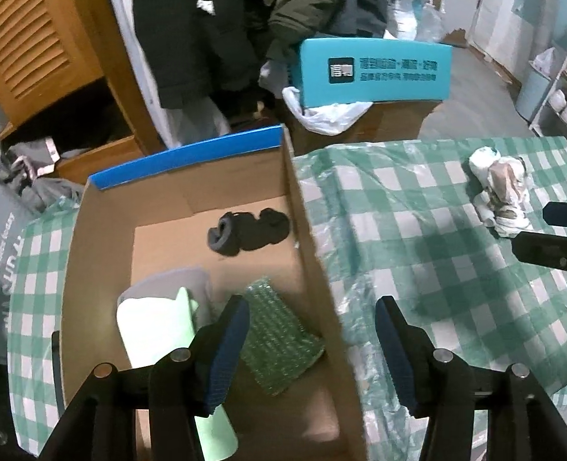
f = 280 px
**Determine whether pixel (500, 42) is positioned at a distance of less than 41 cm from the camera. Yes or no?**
No

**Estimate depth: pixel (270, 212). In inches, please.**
Close to 11.8 in.

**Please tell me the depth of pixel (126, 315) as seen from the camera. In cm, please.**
Depth: 25.1 cm.

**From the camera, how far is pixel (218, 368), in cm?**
Roughly 7.6 cm from the viewpoint.

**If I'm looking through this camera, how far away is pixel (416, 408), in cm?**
Somewhere near 5.7 cm.

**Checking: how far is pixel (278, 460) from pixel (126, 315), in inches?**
Somewhere around 8.3 in.

